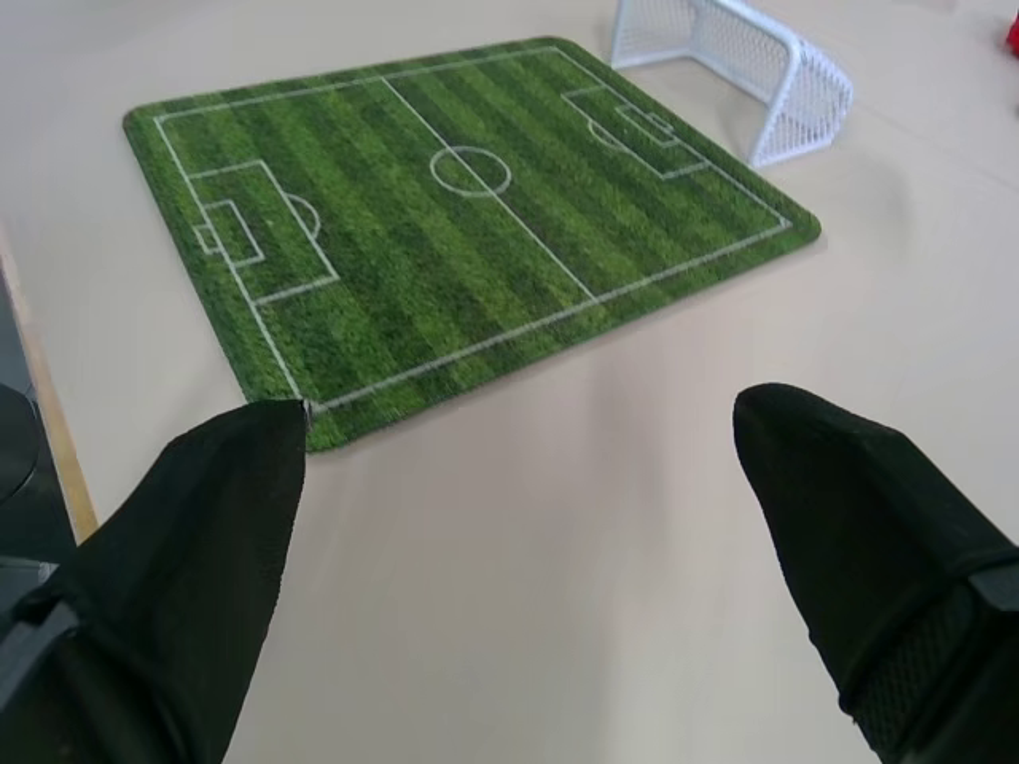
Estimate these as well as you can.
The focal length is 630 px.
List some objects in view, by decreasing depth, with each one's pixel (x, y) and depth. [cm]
white toy soccer goal: [808, 99], 28.0 cm
green soccer field mat: [378, 245], 23.0 cm

